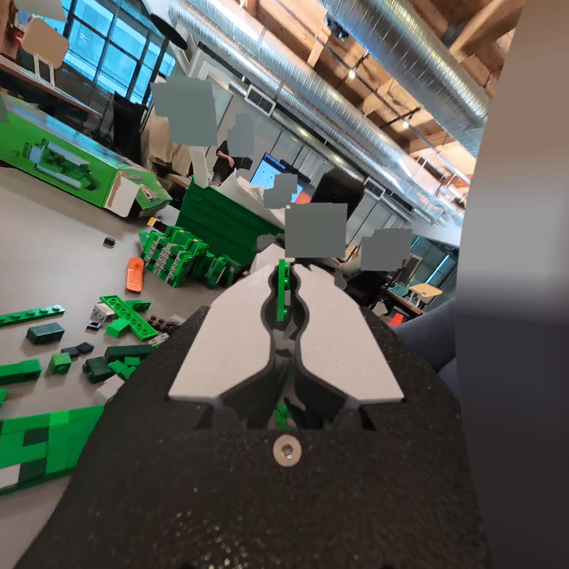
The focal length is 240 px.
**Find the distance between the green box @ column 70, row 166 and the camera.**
38.8 centimeters.

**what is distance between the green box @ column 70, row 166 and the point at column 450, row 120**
348.0 centimeters.

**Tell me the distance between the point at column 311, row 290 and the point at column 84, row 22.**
710.0 centimeters.

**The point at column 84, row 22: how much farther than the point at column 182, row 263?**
388.7 centimeters.

